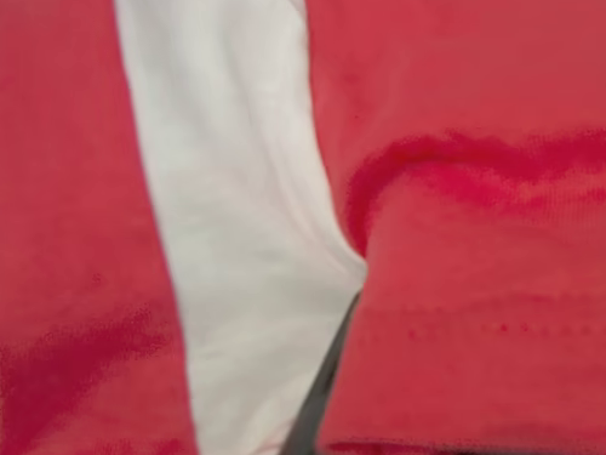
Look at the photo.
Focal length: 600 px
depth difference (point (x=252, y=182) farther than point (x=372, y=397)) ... 0.04 m
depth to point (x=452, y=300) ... 0.08 m
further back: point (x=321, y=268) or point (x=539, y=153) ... point (x=321, y=268)
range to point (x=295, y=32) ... 0.12 m
